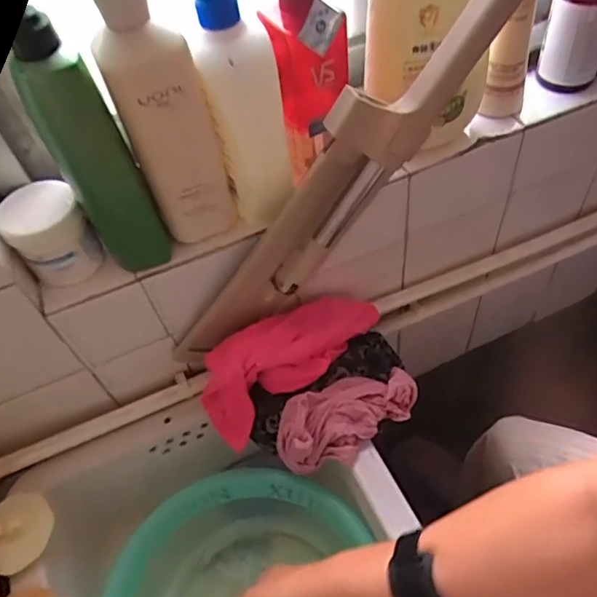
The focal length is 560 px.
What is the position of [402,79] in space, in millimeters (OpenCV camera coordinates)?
(99, -208, 534)

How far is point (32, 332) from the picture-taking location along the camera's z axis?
552 mm

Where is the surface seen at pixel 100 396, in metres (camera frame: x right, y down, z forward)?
(-0.233, 0.116, 0.674)

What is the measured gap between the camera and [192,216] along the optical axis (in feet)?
1.758

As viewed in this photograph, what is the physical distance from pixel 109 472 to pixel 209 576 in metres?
0.186

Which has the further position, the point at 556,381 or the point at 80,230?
the point at 556,381

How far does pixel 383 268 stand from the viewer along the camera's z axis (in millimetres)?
715

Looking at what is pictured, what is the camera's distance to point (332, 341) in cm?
64.7

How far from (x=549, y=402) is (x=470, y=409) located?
16.0 centimetres

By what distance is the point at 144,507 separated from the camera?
0.727 metres

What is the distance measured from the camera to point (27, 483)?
652mm

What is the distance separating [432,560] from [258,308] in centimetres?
33.1

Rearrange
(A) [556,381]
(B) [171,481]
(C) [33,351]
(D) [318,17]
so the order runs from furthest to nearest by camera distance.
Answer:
(A) [556,381]
(B) [171,481]
(C) [33,351]
(D) [318,17]

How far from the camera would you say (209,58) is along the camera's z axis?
0.454m

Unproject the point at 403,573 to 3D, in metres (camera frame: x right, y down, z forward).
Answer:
(0.075, 0.194, 0.389)

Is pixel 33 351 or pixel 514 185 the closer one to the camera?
pixel 33 351

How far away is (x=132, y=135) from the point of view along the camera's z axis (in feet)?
1.531

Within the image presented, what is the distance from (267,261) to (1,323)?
255 millimetres

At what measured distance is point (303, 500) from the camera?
0.704 m

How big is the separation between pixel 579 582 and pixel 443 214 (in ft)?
1.516

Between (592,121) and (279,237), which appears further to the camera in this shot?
(592,121)

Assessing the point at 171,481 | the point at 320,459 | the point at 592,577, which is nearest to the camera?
the point at 592,577

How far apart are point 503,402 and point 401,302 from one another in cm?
49.9
